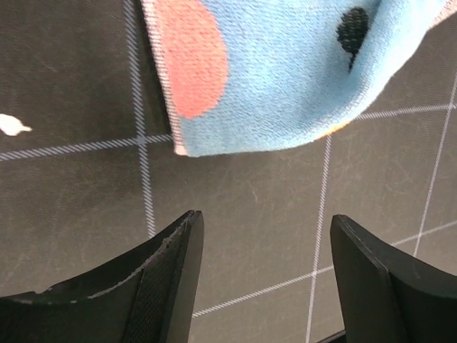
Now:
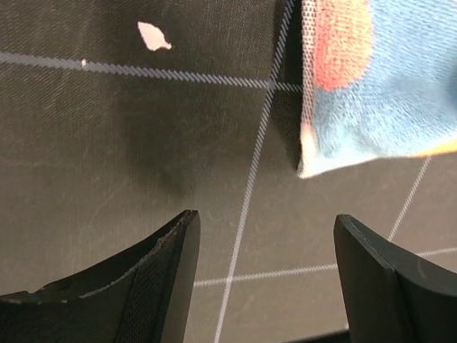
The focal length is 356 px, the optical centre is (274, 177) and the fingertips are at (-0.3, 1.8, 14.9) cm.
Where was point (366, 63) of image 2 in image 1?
[221, 91]
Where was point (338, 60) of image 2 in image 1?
[191, 93]
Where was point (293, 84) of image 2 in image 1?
[163, 135]
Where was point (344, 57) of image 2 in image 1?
[197, 90]
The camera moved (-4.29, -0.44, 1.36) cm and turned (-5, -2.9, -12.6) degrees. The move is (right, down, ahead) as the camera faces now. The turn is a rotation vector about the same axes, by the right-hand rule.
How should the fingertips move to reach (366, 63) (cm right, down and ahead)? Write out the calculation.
Same point in image 1: (221, 91)
Lens distortion: small
Corrected for the turn = (221, 91) rotated by (5, 2.9, 12.6) degrees = (262, 50)
Shift in x = 262 - 366 = -104 px
Pixels from centre = 262 - 274 = -12 px
Depth = (focal length * move right - pixels from centre * move ahead) / shift = (356 * (-4.29) - (-12) * 1.36) / (-104) = (-1527.24 - (-16.32)) / (-104) = -1510.92 / (-104) = 14.5 cm
Right of the camera = (x - centre x) * depth / focal length = (366 - 274) * 14.5 / 356 = 3.7 cm
Down from the camera = (y - centre y) * depth / focal length = (63 - 177) * 14.5 / 356 = -4.6 cm
From the fingertips = (right, down, depth) - fingertips = (3.7, -4.6, 14.5) - (-0.3, 1.8, 14.9) = (4.0, -6.4, -0.4) cm
Is that point where the fingertips would close? no
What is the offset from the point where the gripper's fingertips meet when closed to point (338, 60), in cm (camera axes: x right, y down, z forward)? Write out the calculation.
Same point in image 1: (191, 93)
Lens distortion: small
Corrected for the turn = (191, 93) rotated by (5, 2.9, 12.6) degrees = (232, 46)
Shift in x = 232 - 338 = -106 px
Pixels from centre = 232 - 274 = -42 px
Depth = (focal length * move right - pixels from centre * move ahead) / shift = (356 * (-4.29) - (-42) * 1.36) / (-106) = (-1527.24 - (-57.12)) / (-106) = -1470.12 / (-106) = 13.9 cm
Right of the camera = (x - centre x) * depth / focal length = (338 - 274) * 13.9 / 356 = 2.5 cm
Down from the camera = (y - centre y) * depth / focal length = (60 - 177) * 13.9 / 356 = -4.6 cm
From the fingertips = (right, down, depth) - fingertips = (2.5, -4.6, 13.9) - (-0.3, 1.8, 14.9) = (2.8, -6.4, -1.0) cm
Is that point where the fingertips would close? no
